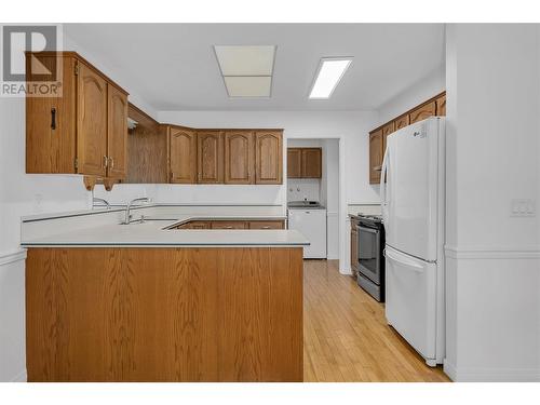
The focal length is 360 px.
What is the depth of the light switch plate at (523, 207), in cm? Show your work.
Endpoints: (510, 208), (536, 208)
Actual size: about 16.4 cm
Size in pixels = 536 - 510 = 26 px
Depth = focal length * actual size / size in pixels = 360 * 16.4 / 26 = 227.1 cm
